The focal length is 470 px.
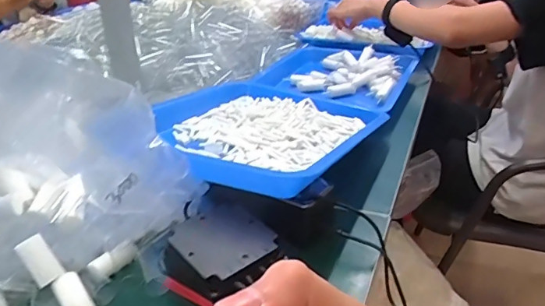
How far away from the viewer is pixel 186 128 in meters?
0.602

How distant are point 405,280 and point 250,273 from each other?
59.2cm

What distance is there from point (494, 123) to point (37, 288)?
105.6 centimetres

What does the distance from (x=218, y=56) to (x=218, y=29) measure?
0.260ft

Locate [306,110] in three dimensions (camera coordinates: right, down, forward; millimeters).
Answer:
(48, -62, 671)

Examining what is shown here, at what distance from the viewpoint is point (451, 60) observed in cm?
239.9

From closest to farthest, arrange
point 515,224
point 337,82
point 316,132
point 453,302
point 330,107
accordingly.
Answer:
1. point 316,132
2. point 330,107
3. point 337,82
4. point 453,302
5. point 515,224

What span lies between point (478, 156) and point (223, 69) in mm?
597

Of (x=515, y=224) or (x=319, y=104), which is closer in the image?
(x=319, y=104)

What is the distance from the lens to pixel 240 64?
2.819 ft

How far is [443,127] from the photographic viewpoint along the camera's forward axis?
3.725 ft

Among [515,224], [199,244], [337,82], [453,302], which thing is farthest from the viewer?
[515,224]

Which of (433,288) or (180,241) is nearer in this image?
(180,241)

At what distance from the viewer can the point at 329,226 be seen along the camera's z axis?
1.542 feet

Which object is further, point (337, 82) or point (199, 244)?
point (337, 82)

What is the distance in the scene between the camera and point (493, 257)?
153.1 centimetres

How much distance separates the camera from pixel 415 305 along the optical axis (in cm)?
89.5

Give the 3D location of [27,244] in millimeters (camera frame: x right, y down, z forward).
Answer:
(-199, 74, 409)

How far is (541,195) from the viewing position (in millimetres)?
982

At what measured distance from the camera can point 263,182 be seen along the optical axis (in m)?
0.433

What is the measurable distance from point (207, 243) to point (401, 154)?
0.645m

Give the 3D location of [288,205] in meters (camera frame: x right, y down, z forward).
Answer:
(0.016, 0.051, 0.463)
